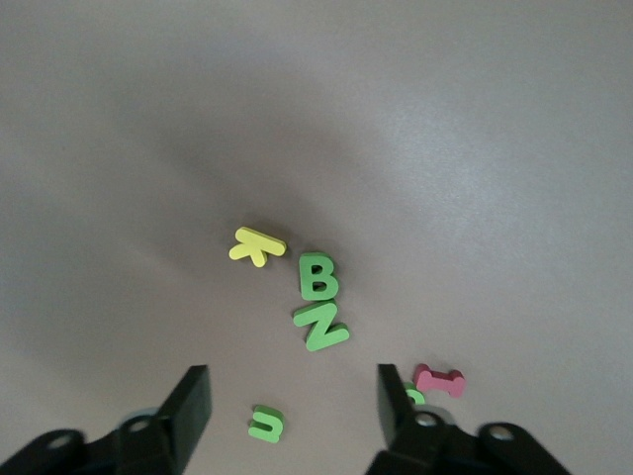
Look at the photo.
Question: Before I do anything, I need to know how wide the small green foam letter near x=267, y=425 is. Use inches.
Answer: 0.9 in

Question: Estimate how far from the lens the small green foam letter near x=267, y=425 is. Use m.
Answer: 0.290 m

